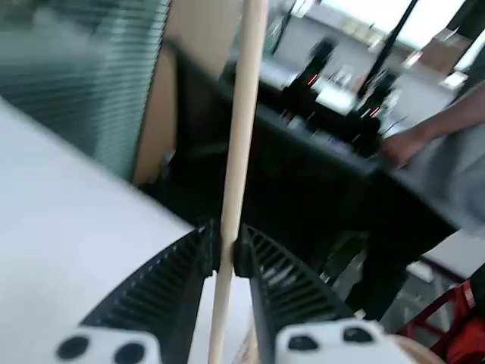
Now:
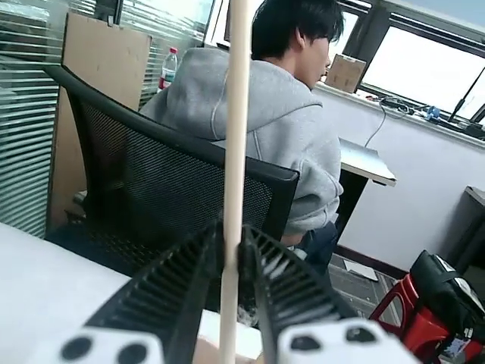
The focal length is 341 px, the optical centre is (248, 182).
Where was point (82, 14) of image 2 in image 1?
out of view
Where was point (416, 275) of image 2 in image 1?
[475, 284]
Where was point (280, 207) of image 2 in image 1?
[349, 195]
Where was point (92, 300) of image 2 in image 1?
hidden
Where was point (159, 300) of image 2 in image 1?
on the gripper
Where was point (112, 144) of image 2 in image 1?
[203, 114]
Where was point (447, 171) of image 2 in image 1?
out of view
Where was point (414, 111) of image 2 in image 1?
out of view
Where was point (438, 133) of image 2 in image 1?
out of view
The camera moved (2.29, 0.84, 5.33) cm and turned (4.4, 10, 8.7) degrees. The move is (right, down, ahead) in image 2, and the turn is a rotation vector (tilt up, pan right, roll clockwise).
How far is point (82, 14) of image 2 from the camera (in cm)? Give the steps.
Match in image 1: out of view, so can't triangulate
Estimated depth: about 89.8 cm
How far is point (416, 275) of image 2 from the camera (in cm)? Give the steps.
Match in image 1: (475, 284)
Lens distortion: small
Without the rotation = (475, 284) rotated by (-4.4, -10, -8.7) degrees = (414, 273)
Shift in x = 414 - 416 = -2 px, too small to triangulate
Estimated depth: about 129.2 cm
